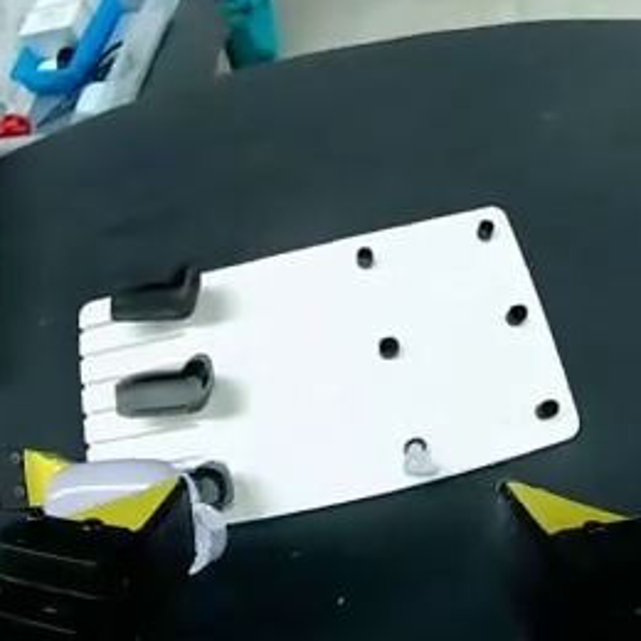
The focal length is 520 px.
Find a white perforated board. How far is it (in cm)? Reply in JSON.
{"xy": [309, 415], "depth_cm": 29.4}
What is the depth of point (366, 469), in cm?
28.1
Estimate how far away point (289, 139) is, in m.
0.385
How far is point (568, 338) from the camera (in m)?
0.308
